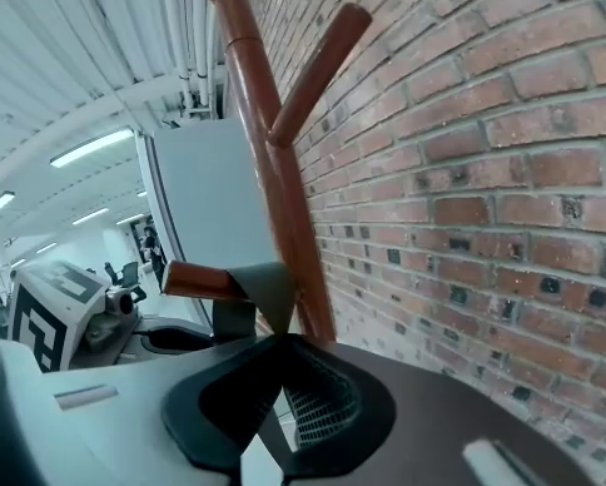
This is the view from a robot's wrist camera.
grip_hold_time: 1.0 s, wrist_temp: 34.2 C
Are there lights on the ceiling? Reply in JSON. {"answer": true}
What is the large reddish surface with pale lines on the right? A brick wall
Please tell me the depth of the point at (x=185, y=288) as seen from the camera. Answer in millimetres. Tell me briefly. Looks like 94 millimeters.
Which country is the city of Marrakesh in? Marrakesh is in Morocco.
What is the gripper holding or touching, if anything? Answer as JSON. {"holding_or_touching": "olive-green strap"}
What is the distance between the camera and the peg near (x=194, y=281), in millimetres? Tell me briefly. Estimated at 97 millimeters.
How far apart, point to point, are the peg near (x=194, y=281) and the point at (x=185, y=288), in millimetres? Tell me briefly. I get 7 millimeters.
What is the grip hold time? 1.0 s
